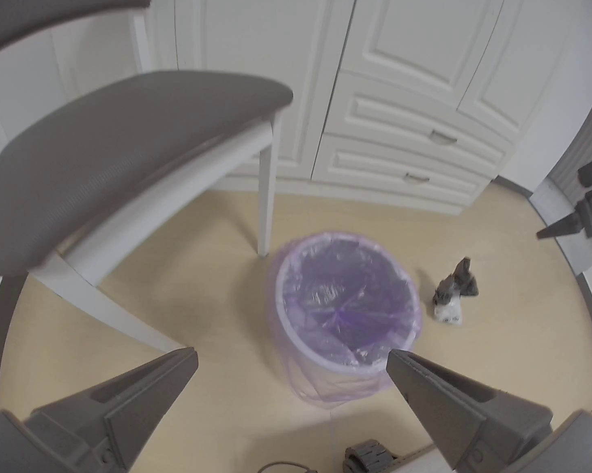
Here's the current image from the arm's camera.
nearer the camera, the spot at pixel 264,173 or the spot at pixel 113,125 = the spot at pixel 113,125
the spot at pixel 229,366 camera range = 40.0 cm
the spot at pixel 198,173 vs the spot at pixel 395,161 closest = the spot at pixel 198,173
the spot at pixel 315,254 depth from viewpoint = 36.3 cm
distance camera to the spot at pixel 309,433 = 33.0 cm
